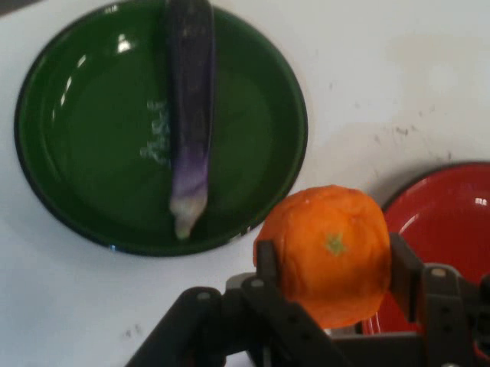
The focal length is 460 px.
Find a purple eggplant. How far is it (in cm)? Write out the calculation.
Pixel: (190, 115)
Endpoints: (171, 120), (211, 120)
Apparent size = 211 - 171 = 40 px
Actual size: about 3.2 cm
Distance = focal length * actual size / apparent size = 460 * 3.2 / 40 = 36.8 cm
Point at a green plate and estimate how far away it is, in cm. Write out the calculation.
Pixel: (70, 192)
Endpoints: (16, 107), (305, 150)
Apparent size = sqrt((305 - 16)^2 + (150 - 107)^2) = 292 px
Actual size: about 22.0 cm
Distance = focal length * actual size / apparent size = 460 * 22.0 / 292 = 34.7 cm
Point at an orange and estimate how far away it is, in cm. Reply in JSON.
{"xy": [328, 253], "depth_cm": 16.5}
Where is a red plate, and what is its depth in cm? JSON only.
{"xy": [452, 207], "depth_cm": 39.8}
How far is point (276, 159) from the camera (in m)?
0.380
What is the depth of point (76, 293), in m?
0.343
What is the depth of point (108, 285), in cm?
34.7
